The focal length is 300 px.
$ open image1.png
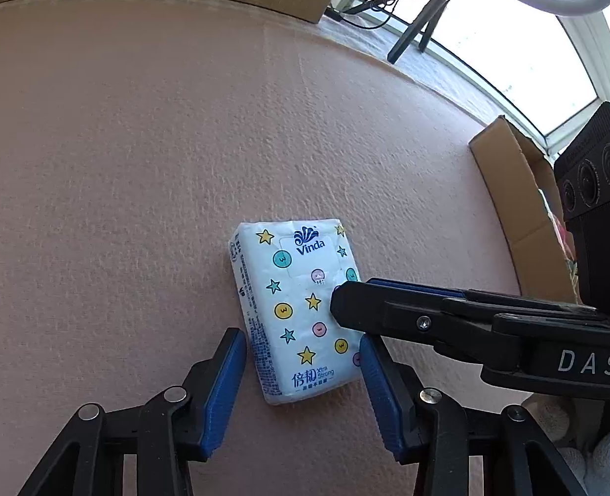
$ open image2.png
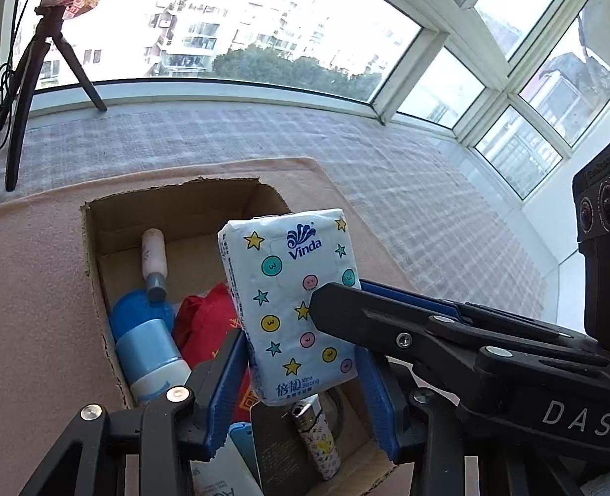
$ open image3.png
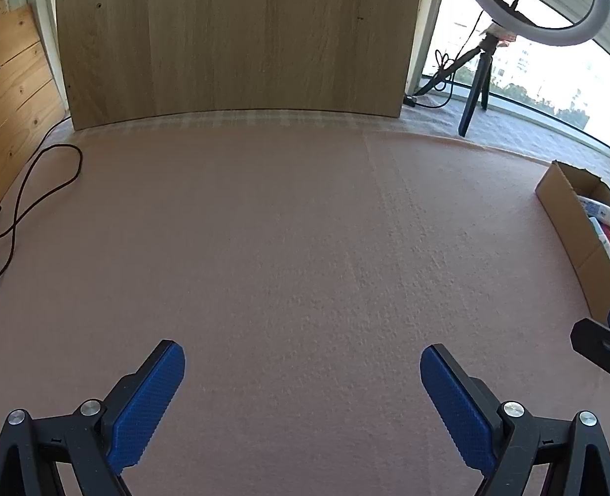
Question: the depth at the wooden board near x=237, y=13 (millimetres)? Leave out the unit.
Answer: 312

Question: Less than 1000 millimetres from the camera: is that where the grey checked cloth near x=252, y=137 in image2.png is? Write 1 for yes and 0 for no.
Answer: 1

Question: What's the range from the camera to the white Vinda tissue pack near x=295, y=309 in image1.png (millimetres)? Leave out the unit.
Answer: 116

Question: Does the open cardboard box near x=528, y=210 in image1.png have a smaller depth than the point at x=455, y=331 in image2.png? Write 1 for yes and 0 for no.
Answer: 0

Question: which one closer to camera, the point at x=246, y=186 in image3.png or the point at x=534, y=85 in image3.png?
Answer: point at x=246, y=186 in image3.png

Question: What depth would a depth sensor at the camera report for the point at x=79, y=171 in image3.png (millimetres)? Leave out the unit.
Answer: 322

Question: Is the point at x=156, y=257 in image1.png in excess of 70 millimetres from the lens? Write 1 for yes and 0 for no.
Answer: 1

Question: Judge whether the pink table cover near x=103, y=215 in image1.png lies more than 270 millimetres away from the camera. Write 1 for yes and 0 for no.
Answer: 0

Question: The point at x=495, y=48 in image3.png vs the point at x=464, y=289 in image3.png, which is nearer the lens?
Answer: point at x=464, y=289 in image3.png

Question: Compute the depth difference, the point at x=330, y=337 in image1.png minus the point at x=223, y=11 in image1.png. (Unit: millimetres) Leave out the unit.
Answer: -124

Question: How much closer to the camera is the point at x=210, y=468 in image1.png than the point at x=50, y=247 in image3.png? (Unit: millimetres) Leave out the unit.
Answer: 151

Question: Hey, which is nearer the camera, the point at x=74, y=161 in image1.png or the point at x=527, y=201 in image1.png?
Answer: point at x=74, y=161 in image1.png

